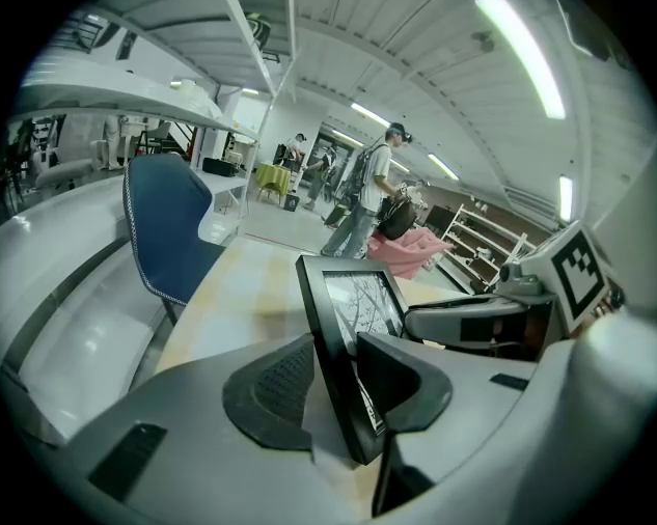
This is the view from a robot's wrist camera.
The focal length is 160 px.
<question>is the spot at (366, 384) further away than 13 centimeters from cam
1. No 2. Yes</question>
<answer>1</answer>
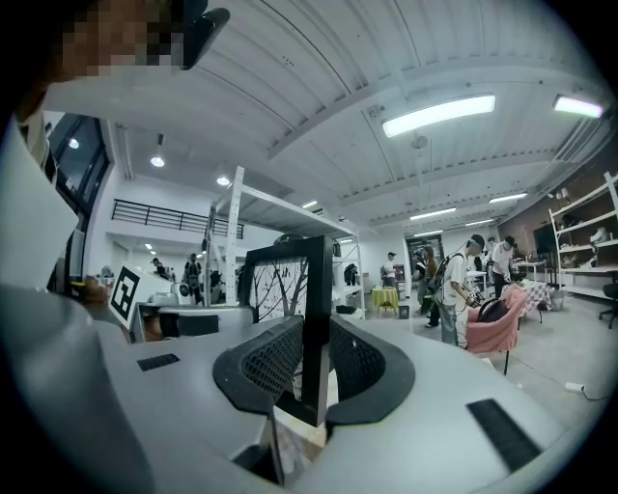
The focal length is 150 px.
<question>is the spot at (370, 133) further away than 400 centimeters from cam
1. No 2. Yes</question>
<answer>1</answer>
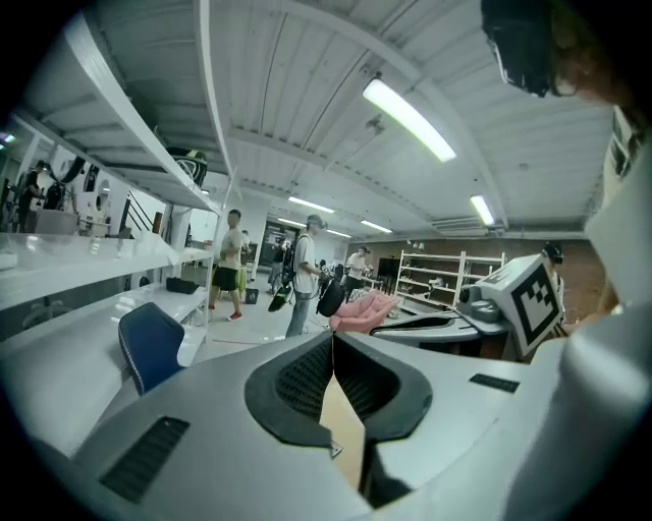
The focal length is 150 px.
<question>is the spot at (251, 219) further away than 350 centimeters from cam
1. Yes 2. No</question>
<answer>1</answer>
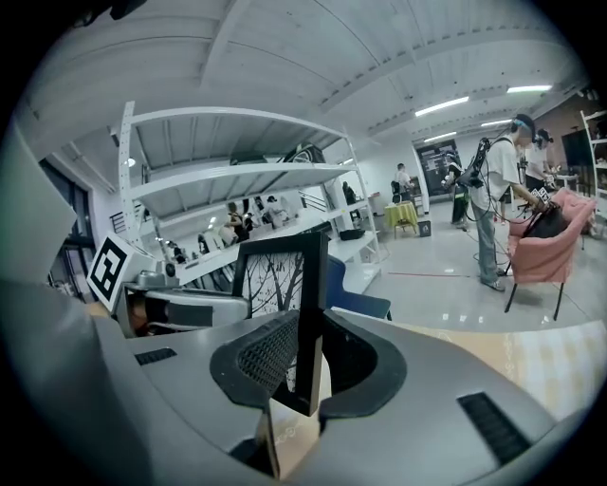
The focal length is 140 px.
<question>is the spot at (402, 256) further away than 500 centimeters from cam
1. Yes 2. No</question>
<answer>2</answer>
